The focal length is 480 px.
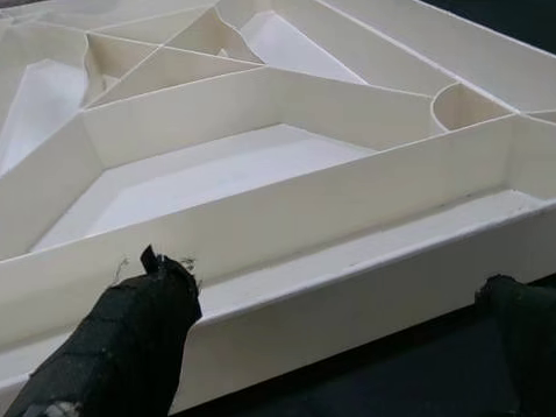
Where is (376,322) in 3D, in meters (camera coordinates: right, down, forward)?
(0.028, 0.032, 0.131)

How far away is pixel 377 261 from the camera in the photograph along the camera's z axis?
12.0 cm

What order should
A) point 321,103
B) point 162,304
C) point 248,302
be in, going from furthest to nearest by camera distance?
point 321,103, point 248,302, point 162,304

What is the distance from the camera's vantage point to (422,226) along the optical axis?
0.544 feet

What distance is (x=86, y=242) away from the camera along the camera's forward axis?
0.472 feet

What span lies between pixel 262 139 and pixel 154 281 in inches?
6.62

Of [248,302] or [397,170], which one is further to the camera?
[397,170]

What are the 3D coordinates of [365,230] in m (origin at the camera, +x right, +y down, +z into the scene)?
(0.032, 0.008, 0.168)

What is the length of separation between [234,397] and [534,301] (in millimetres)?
85

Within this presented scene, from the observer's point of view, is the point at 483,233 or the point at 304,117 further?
the point at 304,117

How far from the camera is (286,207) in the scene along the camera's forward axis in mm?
157

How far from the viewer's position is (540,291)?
0.08m

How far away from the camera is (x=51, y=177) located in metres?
0.22

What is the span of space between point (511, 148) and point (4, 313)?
0.583 feet

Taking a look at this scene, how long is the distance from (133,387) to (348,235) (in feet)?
0.36

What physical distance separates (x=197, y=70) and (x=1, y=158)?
117mm

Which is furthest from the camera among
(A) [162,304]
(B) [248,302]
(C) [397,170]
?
(C) [397,170]

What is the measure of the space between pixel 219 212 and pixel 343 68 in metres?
0.20

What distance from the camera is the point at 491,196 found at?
0.17 metres

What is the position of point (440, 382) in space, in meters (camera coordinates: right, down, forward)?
(0.044, 0.047, 0.124)

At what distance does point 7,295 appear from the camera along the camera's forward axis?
146 mm

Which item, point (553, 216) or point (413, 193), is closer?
point (553, 216)

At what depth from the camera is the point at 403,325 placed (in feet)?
0.44
